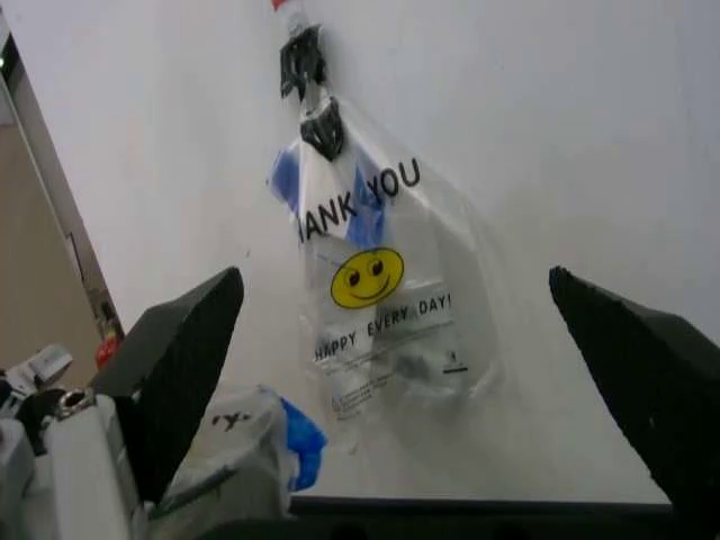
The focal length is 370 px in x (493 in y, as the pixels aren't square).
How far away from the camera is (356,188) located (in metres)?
0.52

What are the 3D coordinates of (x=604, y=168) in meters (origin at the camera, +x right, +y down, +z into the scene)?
(0.271, -0.083, 0.392)

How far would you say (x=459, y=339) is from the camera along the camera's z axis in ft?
1.65

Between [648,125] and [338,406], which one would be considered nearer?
[648,125]

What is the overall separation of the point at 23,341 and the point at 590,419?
2.48m

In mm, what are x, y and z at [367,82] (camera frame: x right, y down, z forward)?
(17, -192, 498)

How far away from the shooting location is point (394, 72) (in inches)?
18.83

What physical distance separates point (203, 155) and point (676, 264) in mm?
715

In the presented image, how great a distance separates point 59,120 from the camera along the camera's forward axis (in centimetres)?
89.7

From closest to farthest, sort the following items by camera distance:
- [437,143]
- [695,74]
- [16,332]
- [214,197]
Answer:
[695,74]
[437,143]
[214,197]
[16,332]

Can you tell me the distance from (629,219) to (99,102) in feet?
3.22

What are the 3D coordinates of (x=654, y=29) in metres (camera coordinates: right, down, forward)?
(0.289, -0.174, 0.348)

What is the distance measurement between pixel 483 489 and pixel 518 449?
0.276 ft

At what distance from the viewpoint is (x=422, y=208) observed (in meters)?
0.48

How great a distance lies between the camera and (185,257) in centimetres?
78.6

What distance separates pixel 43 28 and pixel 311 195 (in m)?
0.80

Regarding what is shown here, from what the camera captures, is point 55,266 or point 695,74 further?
point 55,266

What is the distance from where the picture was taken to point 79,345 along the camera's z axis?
6.843ft

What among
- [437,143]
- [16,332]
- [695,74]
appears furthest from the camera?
[16,332]

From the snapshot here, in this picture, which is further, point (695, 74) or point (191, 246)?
point (191, 246)

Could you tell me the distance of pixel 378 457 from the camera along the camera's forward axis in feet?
2.12

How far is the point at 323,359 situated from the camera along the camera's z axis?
1.812 ft

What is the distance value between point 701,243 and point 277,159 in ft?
1.80
